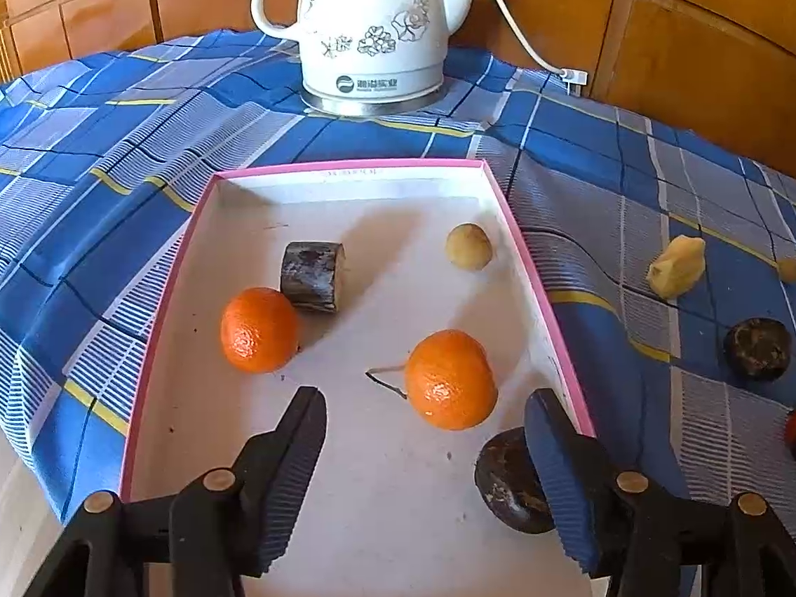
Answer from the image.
First claim: the dark cut chunk is closer to the camera than the white electric kettle. Second claim: the white electric kettle is closer to the camera than the dark cut chunk. Which should be rejected, the first claim or the second claim?

The second claim

From the camera's view, does putting your hand on the left side of the dark cut chunk and pushing move the dark cut chunk toward the dark round fruit located at [508, 485]?

Yes

Should the photographer's focus distance for the white electric kettle be set farther or nearer compared with that for the dark cut chunk?

Farther

Suppose an object were set at the exact midpoint of the dark round fruit located at [508, 485] and the white electric kettle. Would it show up left of the dark round fruit located at [508, 485] in the image?

Yes

Wedging a spacer between the small tan fruit located at [468, 247] and the dark cut chunk, should it be placed just left or right of the dark cut chunk in the image?

Right

